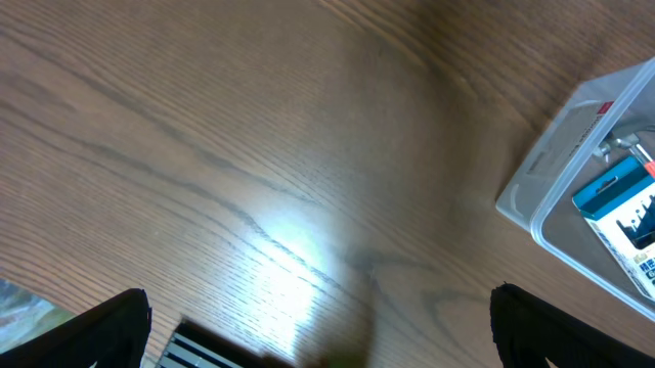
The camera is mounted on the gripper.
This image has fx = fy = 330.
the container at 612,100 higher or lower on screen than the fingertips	Higher.
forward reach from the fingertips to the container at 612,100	19.6cm.
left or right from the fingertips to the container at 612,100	Right.
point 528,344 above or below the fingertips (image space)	Below.
